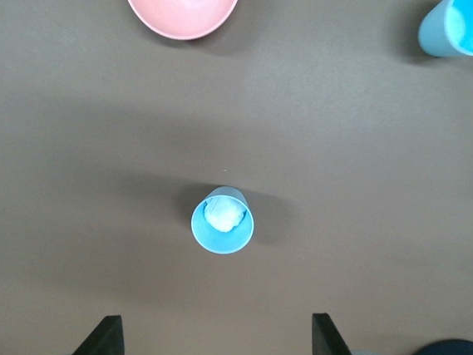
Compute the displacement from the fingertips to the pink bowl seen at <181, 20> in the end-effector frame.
5.7 cm left; 25.1 cm up; 25.4 cm forward
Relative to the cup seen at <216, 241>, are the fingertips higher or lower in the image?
Lower
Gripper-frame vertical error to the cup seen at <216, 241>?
2.6 cm down
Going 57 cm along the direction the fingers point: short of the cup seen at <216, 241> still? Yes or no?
No
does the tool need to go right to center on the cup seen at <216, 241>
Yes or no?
No
